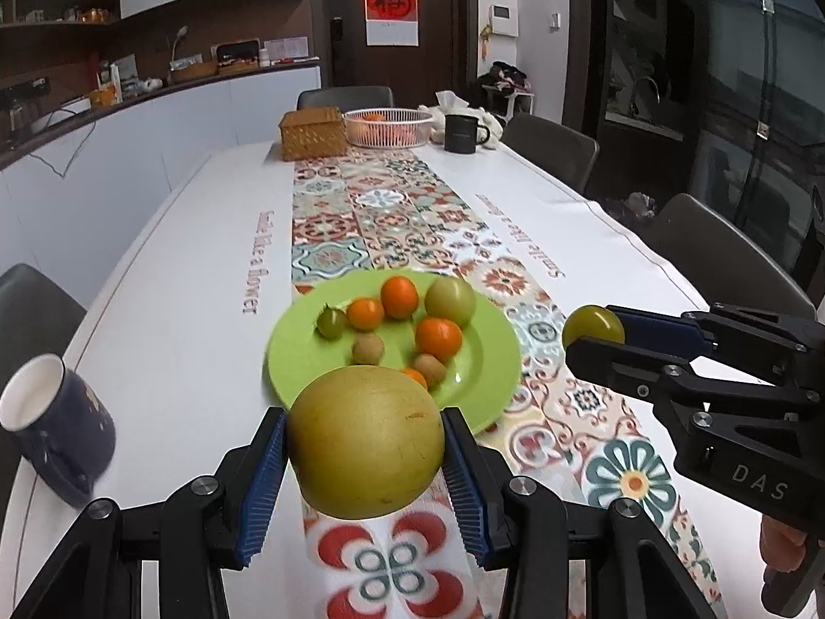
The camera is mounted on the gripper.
Sweeping upward from the bottom border of the picture, would the dark blue mug seen at (64, 429) be reached after the black mug seen at (462, 128)?
[A] yes
[B] no
Answer: B
If each object's y is its pixel distance from the top edge of the image, which is nearer zero, the dark blue mug seen at (64, 429) or the black mug seen at (462, 128)?
[A] the black mug
[B] the dark blue mug
Answer: A
To push the dark blue mug seen at (64, 429) toward the black mug seen at (462, 128), should I put my hand on the right or left side of the dark blue mug seen at (64, 429), as seen from the camera?
[A] right
[B] left
Answer: B
Would `dist(the black mug seen at (462, 128)) < dist(the large yellow round fruit seen at (365, 432))` evaluate to true, with dist measured from the camera?
[A] no
[B] yes
Answer: A
